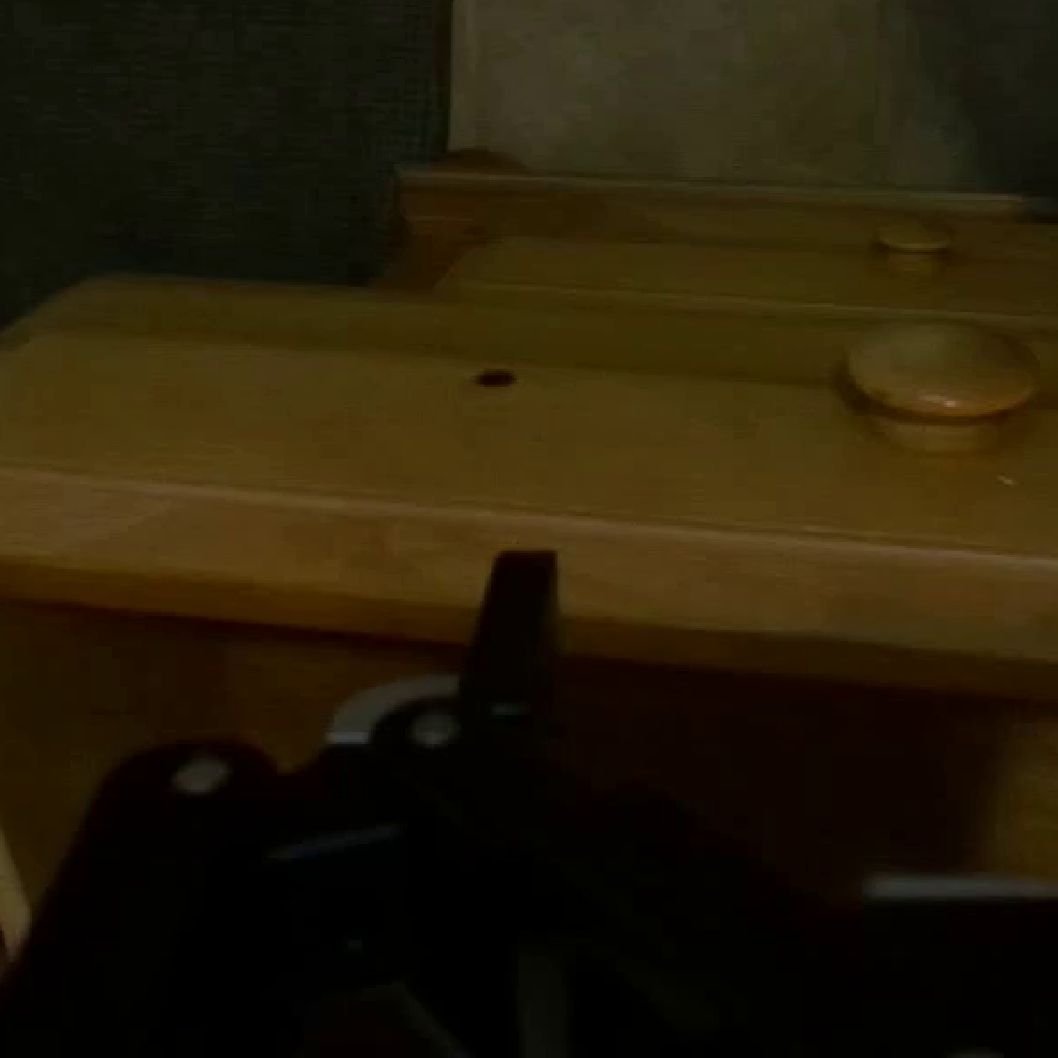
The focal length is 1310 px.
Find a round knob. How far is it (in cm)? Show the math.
Position in the image: (942, 377)
Edge pixels: (855, 387), (1037, 387)
Size in pixels = 1037 − 855 = 182 px
True size ≈ 3.9 cm
Distance from the camera = focal length × true size / size in pixels = 1310 × 3.9 / 182 = 28.1 cm
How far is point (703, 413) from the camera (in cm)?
30.8
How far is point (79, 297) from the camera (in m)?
0.381
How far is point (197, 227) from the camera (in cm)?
107.0
